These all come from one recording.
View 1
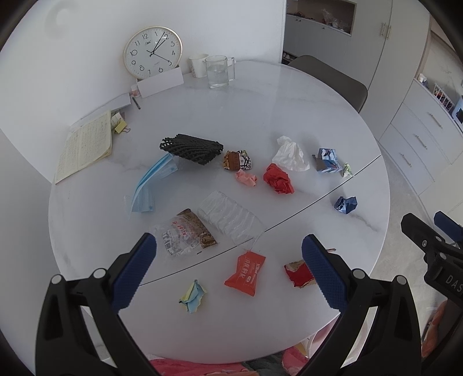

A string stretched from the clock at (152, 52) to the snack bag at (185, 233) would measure 72.0 centimetres.
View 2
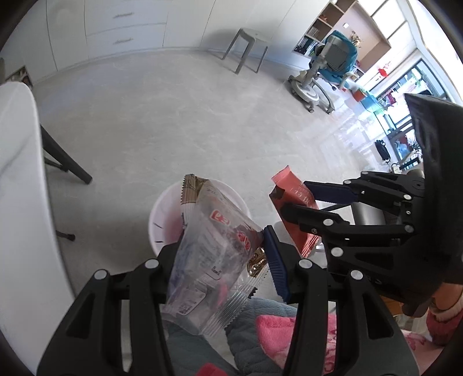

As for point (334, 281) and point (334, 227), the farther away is point (334, 227).
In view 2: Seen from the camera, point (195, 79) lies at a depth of 129.5 centimetres.
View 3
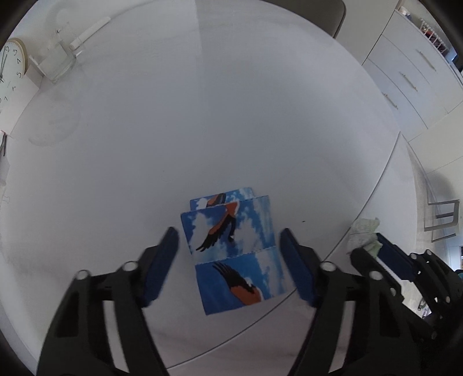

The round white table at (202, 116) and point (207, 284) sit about 14.0 centimetres from each other.
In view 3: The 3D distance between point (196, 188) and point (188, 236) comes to 5.6 centimetres.
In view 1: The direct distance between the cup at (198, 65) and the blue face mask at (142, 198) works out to 60.7 centimetres.
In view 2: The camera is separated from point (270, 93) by 153.5 centimetres.
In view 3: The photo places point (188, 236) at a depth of 9.2 centimetres.
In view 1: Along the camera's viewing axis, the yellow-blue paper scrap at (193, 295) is 26.9 centimetres out.
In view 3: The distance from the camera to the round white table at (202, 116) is 15.7 centimetres.
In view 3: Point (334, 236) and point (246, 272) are 9.0 centimetres apart.
